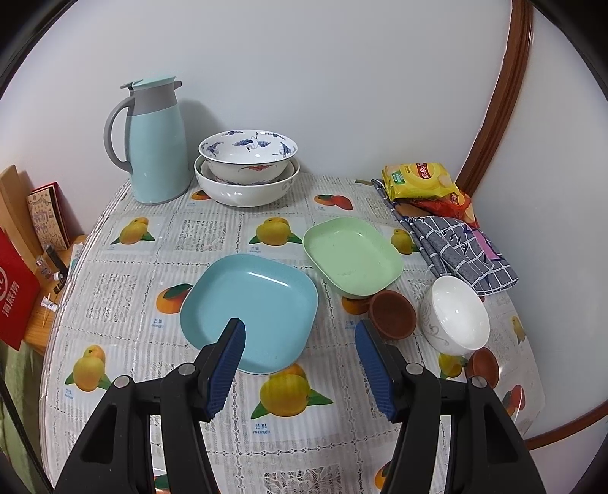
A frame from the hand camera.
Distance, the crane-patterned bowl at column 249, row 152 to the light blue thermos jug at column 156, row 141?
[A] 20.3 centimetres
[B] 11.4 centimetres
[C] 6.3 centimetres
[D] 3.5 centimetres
[A] 20.3 centimetres
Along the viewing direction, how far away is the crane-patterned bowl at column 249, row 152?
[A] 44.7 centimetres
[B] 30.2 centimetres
[A] 44.7 centimetres
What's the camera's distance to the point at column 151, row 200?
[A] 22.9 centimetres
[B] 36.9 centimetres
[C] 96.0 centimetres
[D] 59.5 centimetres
[B] 36.9 centimetres
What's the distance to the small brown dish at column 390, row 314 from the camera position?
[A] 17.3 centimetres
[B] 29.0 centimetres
[B] 29.0 centimetres
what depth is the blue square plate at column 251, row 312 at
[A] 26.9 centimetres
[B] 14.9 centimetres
[A] 26.9 centimetres
